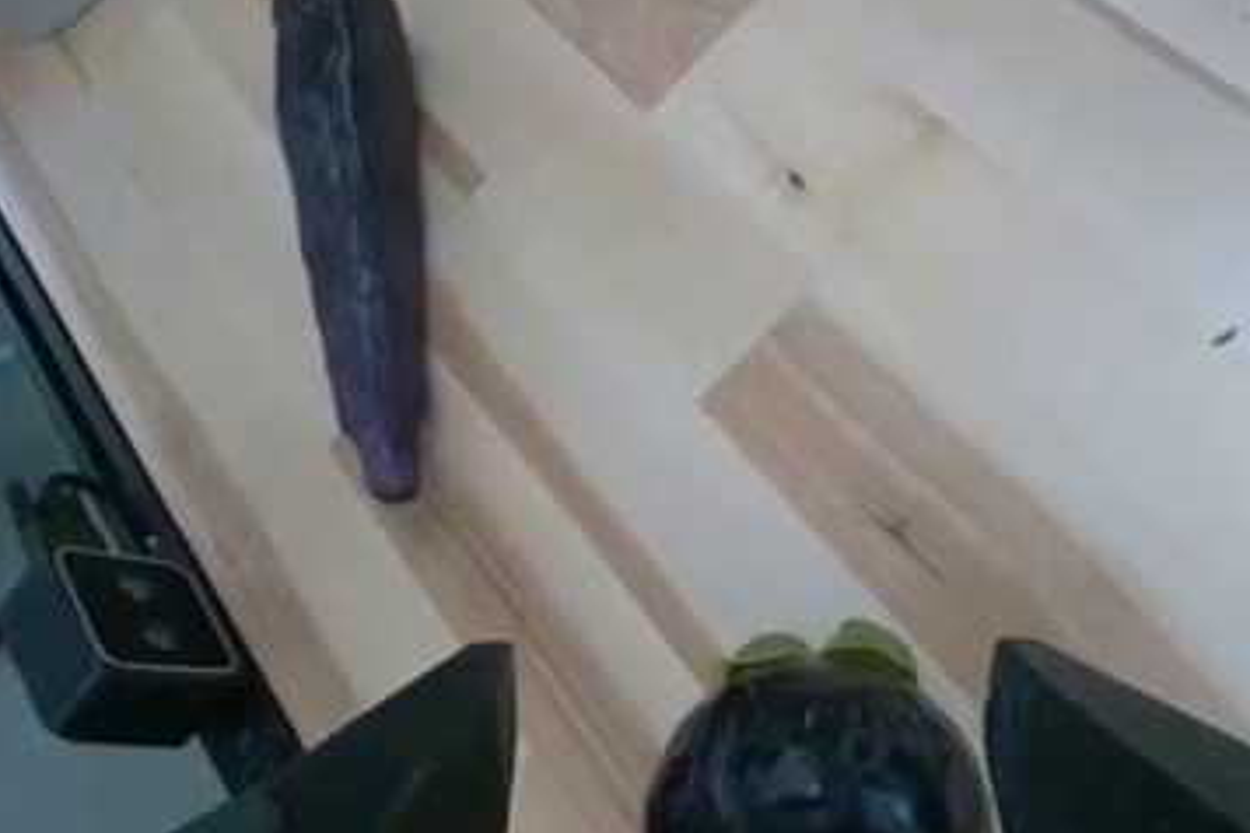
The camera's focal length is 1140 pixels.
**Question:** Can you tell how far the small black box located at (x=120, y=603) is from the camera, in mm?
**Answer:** 296 mm

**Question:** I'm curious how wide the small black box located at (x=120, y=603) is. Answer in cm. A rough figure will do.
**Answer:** 5 cm

